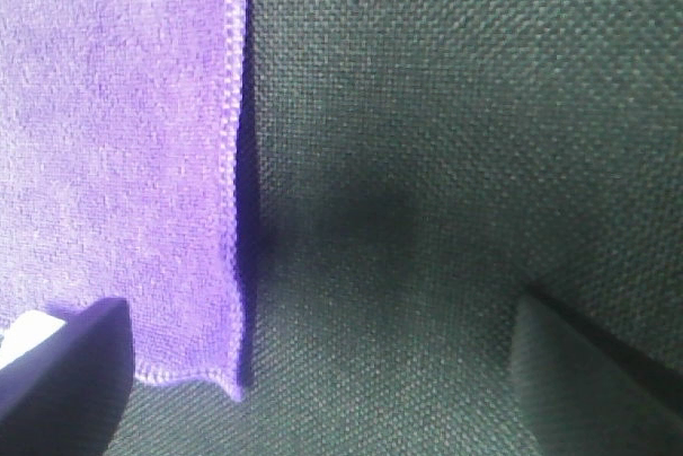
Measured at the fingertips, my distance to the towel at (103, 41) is 87 millimeters.
